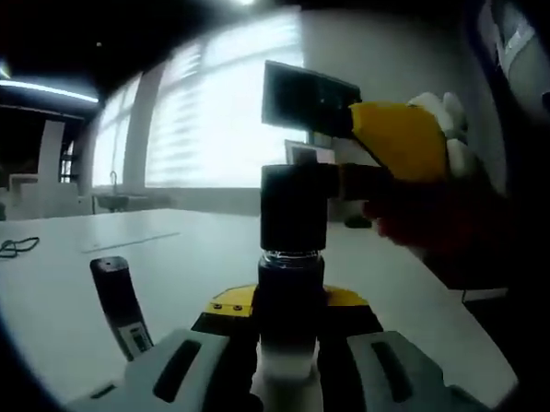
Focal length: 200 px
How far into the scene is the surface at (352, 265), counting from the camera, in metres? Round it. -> 0.30 metres from the camera.
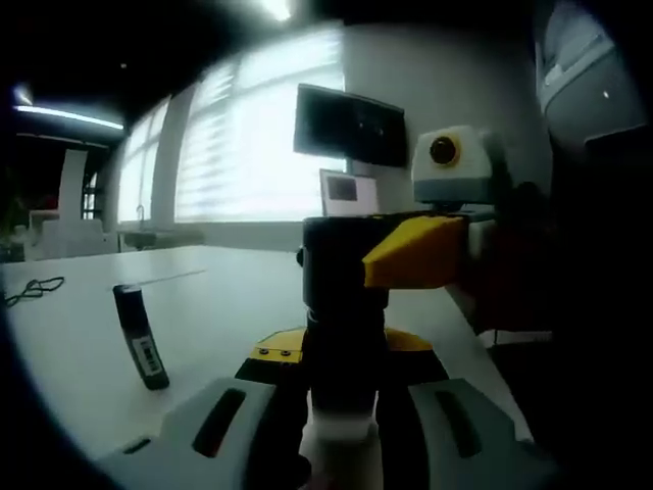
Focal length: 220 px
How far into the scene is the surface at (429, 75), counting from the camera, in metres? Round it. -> 1.09 metres from the camera.
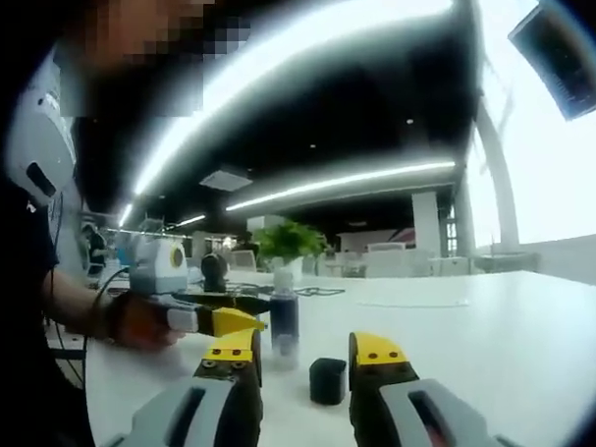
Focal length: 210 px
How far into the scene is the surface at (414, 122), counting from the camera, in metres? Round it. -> 2.40 metres from the camera.
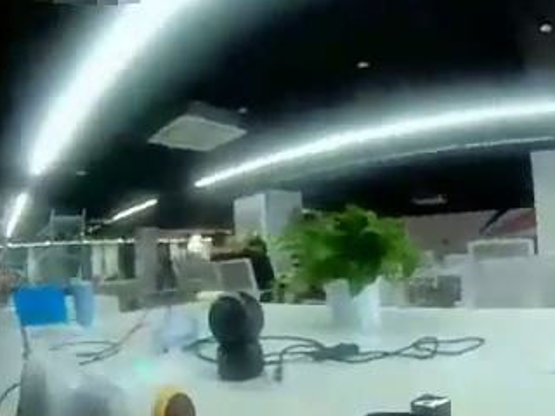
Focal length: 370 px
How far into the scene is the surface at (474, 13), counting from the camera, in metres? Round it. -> 2.19 metres from the camera.
